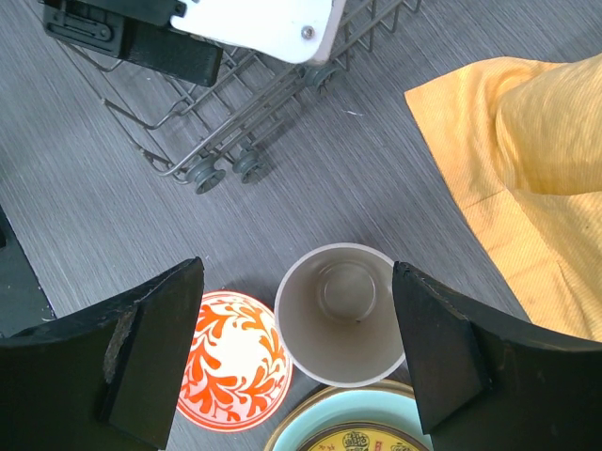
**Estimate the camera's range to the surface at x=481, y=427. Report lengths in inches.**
3.0 inches.

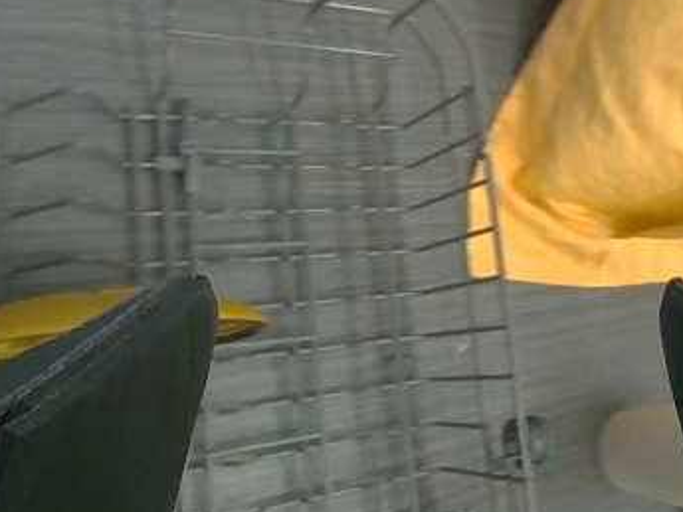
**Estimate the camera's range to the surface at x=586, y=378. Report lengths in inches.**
23.6 inches.

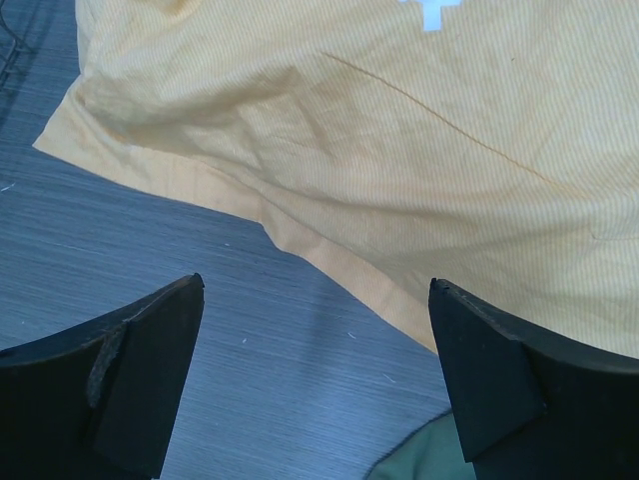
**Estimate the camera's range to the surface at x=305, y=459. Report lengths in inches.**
12.6 inches.

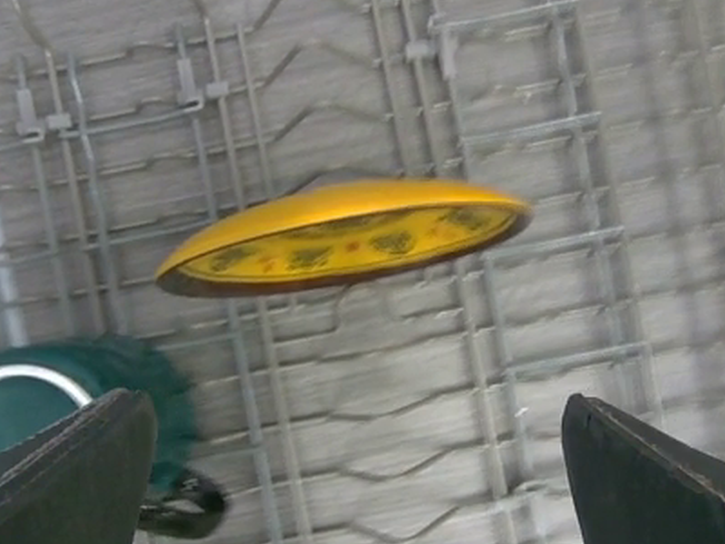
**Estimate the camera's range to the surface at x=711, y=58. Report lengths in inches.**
14.5 inches.

